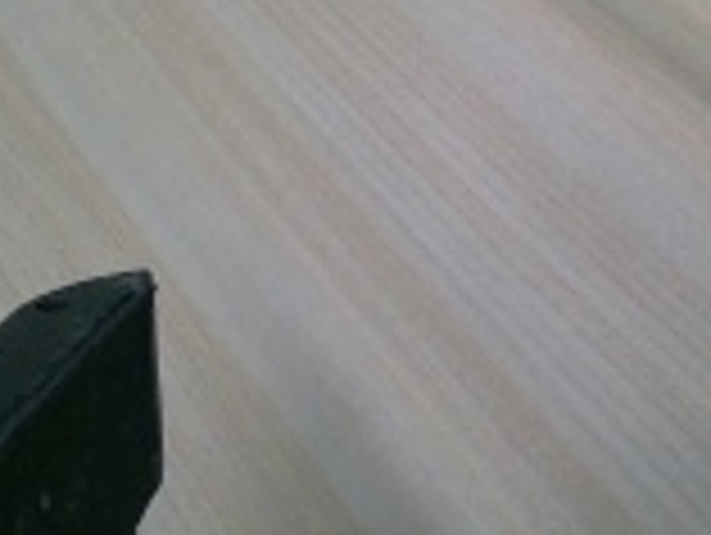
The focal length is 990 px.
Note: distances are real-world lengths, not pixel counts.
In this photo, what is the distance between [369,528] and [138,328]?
0.05m

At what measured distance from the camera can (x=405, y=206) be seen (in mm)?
152

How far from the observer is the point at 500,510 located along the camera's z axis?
126mm

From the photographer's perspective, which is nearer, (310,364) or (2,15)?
(310,364)

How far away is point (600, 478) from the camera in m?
0.13

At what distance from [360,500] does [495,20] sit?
3.39 inches

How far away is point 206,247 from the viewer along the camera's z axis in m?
0.15

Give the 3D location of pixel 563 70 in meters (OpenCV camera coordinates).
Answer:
(0.035, -0.033, 0.161)

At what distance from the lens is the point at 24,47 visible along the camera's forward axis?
181 millimetres

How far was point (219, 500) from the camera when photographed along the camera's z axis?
0.13 metres

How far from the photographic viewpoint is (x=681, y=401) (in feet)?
0.42

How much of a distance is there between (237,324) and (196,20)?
6.3 cm

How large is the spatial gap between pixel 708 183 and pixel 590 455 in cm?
4.7

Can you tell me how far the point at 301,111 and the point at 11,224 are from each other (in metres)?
0.05

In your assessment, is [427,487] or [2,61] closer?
[427,487]

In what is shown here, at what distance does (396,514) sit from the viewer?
0.13m

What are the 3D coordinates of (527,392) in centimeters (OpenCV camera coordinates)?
(2.4, 1.7, 13.3)

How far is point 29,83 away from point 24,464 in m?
0.12

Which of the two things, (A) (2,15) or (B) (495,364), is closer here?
(B) (495,364)

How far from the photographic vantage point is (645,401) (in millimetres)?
130

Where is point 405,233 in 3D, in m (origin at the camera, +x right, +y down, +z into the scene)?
(0.008, -0.005, 0.149)
